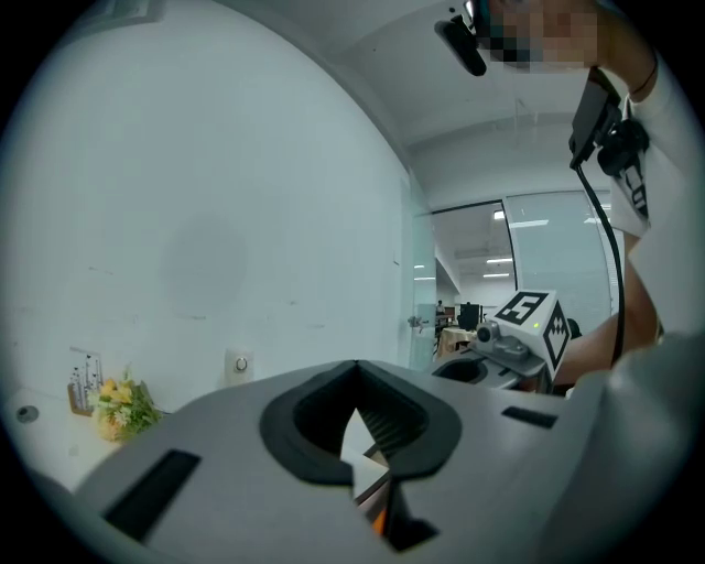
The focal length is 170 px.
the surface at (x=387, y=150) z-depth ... 109 centimetres
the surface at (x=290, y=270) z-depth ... 49 centimetres
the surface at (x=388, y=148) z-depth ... 111 centimetres
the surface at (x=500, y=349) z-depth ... 13 centimetres
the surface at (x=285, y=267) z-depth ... 48 centimetres
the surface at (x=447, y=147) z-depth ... 168 centimetres
